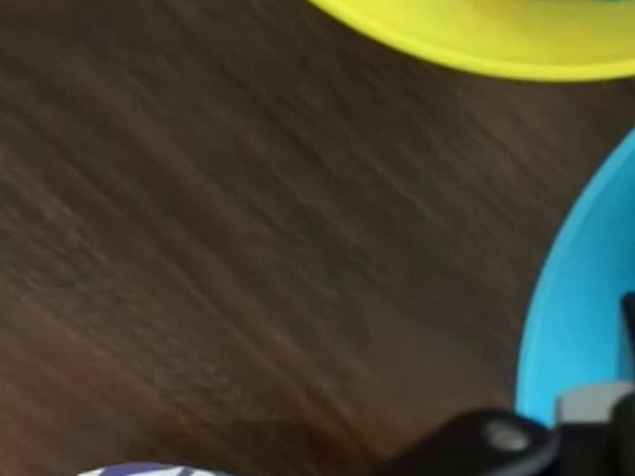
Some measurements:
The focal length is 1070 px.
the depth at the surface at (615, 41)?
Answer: 0.210 meters
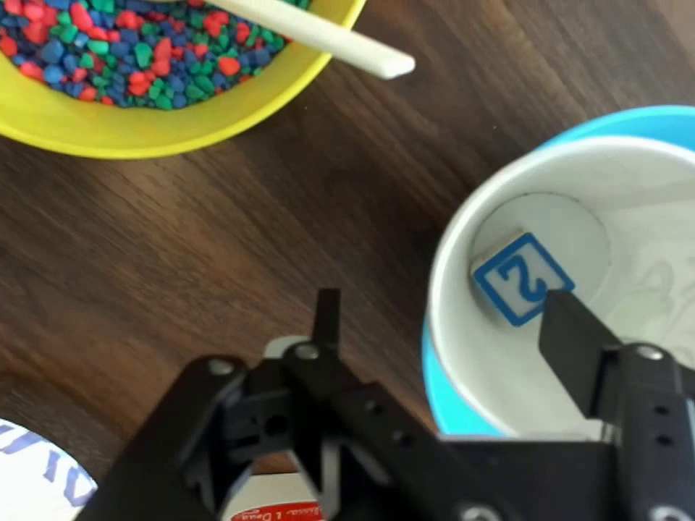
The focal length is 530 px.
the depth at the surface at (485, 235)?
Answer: 0.252 meters
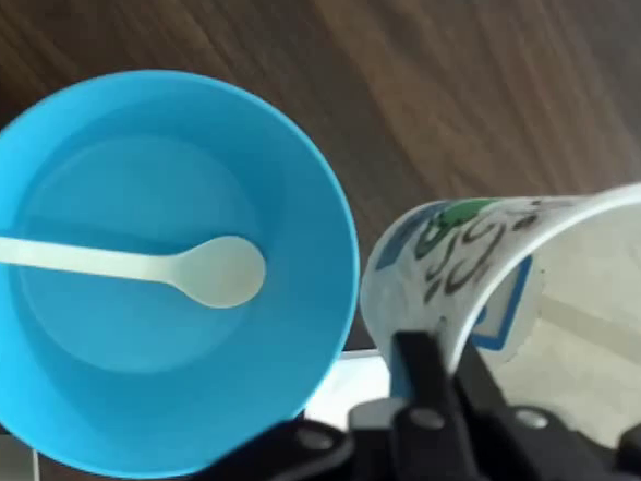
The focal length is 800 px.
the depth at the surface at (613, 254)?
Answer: 0.219 meters
